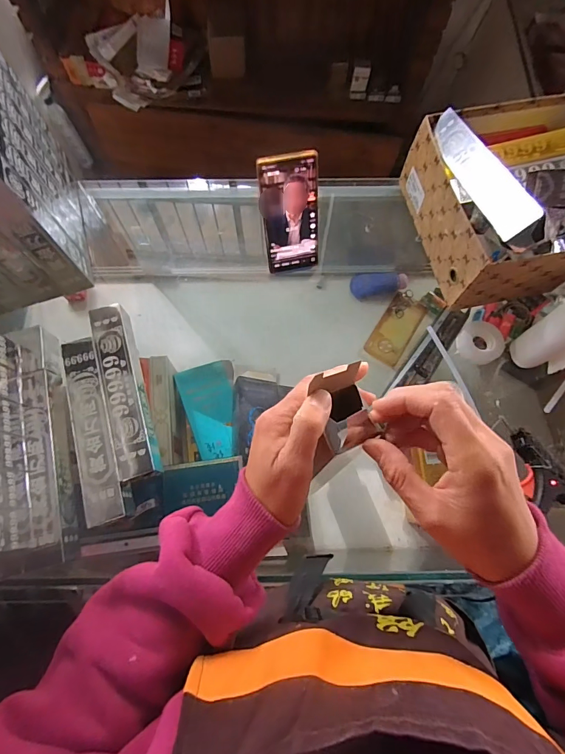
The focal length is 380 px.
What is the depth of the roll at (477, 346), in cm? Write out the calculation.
Edge pixels: (455, 343), (505, 343)
Real size across the view ≈ 7.0 cm
Size in the image = 505 − 455 = 50 px
Depth = focal length × real size ÷ size in the image = 380 × 7.0 ÷ 50 = 53.2 cm
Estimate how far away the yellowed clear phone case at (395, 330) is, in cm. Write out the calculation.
Edge pixels: (410, 292), (371, 357)
Real size across the view ≈ 15.7 cm
Size in the image = √((410 − 371)² + (357 − 292)²) = 76 px
Depth = focal length × real size ÷ size in the image = 380 × 15.7 ÷ 76 = 78.5 cm
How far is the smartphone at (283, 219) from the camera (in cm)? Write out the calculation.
Edge pixels: (286, 154), (293, 270)
Real size across the view ≈ 15.4 cm
Size in the image = √((293 − 286)² + (270 − 154)²) = 116 px
Depth = focal length × real size ÷ size in the image = 380 × 15.4 ÷ 116 = 50.4 cm
